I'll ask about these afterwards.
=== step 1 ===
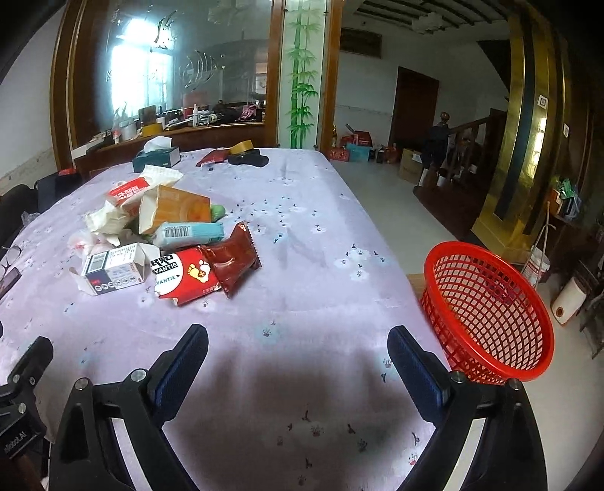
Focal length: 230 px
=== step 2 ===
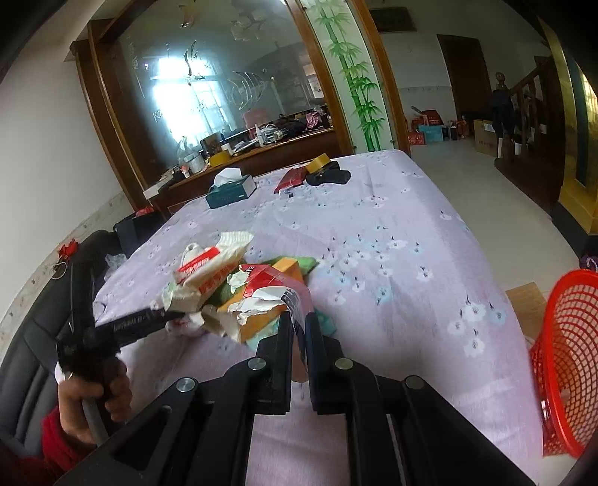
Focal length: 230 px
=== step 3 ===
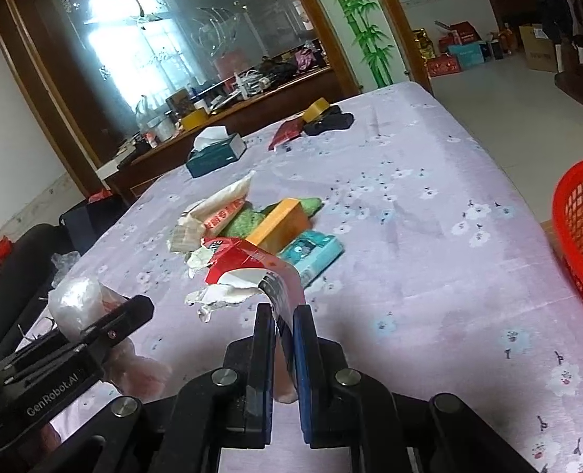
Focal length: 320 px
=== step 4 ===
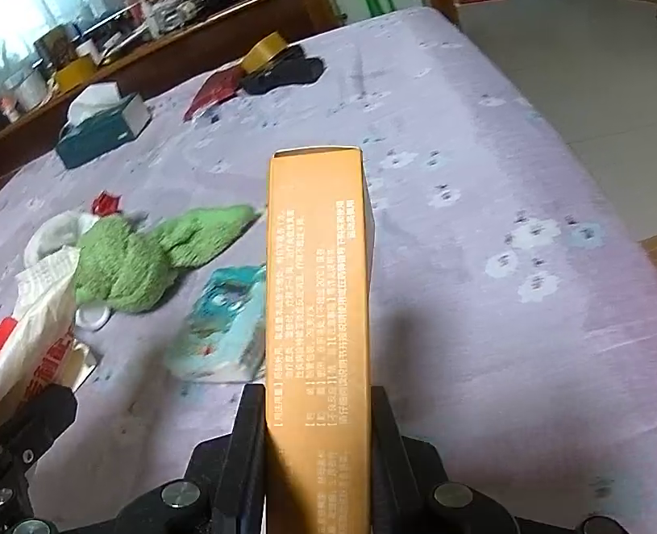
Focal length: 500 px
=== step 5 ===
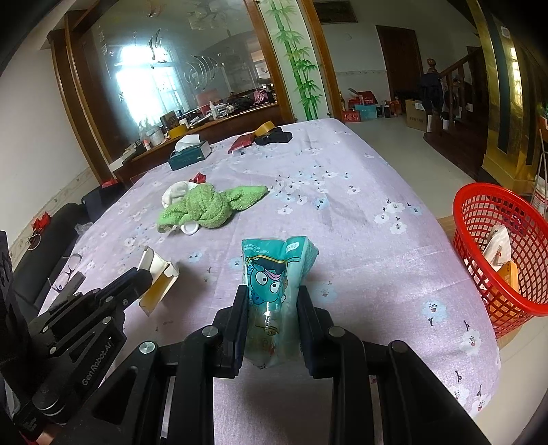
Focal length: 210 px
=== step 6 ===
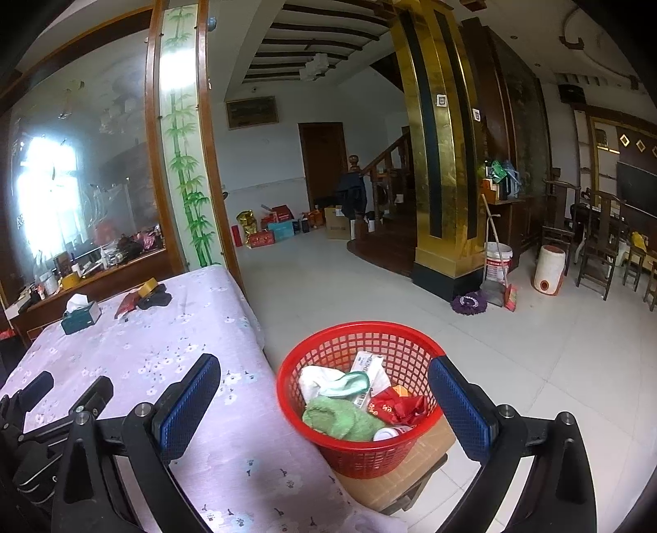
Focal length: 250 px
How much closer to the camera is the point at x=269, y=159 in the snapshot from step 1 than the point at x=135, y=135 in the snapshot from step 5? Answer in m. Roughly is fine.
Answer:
0.6
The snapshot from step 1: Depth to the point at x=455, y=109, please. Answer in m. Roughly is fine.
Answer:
3.3
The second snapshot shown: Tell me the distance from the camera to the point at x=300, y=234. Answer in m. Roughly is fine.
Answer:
0.4
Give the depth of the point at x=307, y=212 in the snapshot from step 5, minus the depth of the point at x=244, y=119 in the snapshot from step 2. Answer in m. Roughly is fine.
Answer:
-0.7
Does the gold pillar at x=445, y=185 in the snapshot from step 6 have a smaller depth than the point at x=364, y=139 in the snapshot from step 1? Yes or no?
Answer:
Yes.
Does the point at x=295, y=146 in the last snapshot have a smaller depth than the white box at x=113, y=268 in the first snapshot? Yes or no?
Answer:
No.
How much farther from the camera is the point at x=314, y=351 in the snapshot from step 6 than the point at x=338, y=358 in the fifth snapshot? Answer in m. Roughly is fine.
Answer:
0.3
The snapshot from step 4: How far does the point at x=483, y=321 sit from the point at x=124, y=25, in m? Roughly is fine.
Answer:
1.2
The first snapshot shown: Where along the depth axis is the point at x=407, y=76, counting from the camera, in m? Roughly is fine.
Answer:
3.1
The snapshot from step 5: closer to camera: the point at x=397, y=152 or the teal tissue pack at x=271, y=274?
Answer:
teal tissue pack at x=271, y=274
